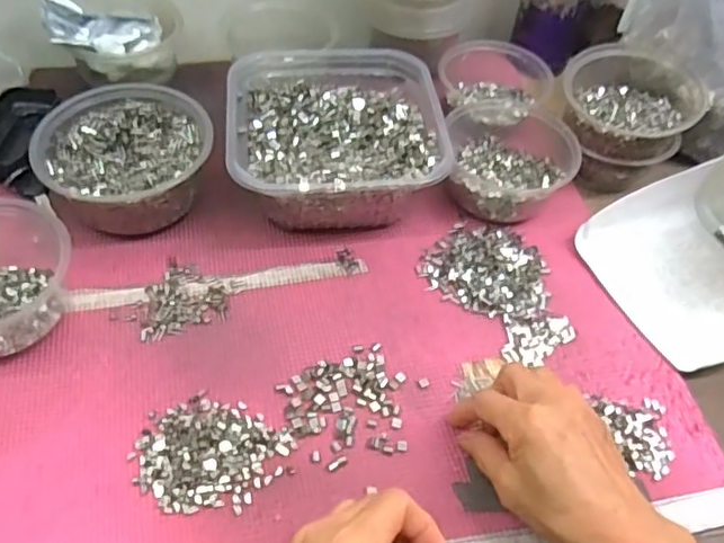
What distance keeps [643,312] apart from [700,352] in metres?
0.05

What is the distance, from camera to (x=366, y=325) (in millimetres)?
478

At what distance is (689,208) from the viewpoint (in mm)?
572

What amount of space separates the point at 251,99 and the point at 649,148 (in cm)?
34.2

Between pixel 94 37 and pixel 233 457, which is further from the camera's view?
pixel 94 37

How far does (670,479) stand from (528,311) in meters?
0.15

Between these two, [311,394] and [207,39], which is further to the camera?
[207,39]

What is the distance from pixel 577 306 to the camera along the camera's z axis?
1.634ft

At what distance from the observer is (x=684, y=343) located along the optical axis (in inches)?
19.06

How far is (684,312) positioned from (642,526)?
23.2 cm

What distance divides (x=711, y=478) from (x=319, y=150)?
0.38 m

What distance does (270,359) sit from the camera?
456 mm

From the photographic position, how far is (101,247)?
512mm

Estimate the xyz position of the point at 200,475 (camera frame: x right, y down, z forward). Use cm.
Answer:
(-10.0, 12.7, 39.5)

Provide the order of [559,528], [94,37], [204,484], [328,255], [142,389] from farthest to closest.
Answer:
[94,37] → [328,255] → [142,389] → [204,484] → [559,528]

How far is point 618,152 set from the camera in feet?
1.81

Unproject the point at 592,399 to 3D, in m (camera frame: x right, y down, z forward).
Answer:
(0.162, 0.090, 0.451)

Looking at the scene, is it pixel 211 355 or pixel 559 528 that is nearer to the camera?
pixel 559 528

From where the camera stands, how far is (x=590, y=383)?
1.509 feet

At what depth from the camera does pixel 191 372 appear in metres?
0.45

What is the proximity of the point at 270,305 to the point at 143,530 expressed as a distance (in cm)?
17.8

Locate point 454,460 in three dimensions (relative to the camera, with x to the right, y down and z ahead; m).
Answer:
(0.060, 0.123, 0.418)

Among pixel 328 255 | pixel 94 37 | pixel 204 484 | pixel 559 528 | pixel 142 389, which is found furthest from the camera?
pixel 94 37
